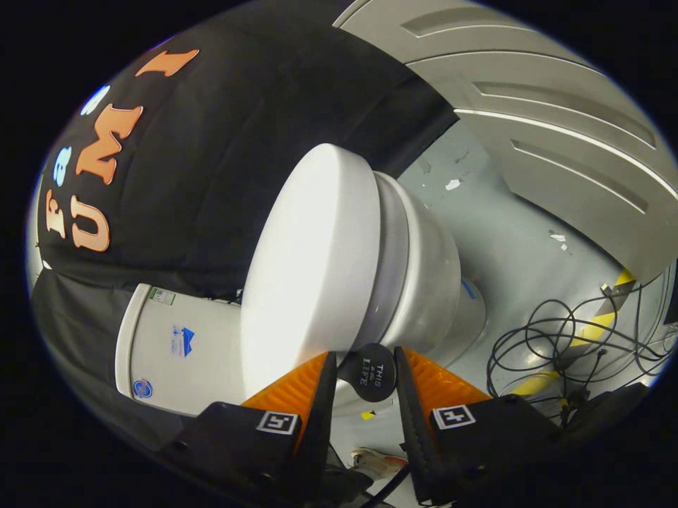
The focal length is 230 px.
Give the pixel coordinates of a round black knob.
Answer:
(369, 372)

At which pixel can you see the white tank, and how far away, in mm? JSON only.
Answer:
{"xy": [186, 346], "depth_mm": 394}

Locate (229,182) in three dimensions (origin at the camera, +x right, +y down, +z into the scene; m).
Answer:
(-0.442, -0.330, 0.816)

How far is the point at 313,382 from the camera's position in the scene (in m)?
0.101

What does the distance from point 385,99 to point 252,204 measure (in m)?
0.734

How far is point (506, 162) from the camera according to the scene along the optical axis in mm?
305

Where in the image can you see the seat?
(390, 261)

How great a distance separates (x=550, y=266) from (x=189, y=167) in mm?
1167

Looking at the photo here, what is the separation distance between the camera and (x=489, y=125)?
234mm

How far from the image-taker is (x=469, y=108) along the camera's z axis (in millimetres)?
234

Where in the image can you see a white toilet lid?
[313,261]

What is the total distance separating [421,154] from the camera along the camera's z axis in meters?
0.783

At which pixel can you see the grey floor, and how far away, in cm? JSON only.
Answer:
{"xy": [510, 247], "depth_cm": 42.0}

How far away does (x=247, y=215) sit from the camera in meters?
0.954

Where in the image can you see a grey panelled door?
[560,127]

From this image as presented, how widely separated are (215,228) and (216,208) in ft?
0.408

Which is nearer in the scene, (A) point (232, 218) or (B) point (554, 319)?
(B) point (554, 319)

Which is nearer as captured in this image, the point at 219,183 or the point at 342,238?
the point at 342,238

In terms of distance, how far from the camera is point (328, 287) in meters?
0.133

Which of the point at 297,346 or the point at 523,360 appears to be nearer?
the point at 297,346

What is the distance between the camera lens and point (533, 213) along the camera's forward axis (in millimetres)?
385

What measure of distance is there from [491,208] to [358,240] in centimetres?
52.8

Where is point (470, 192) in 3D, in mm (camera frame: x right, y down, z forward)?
(364, -204, 558)
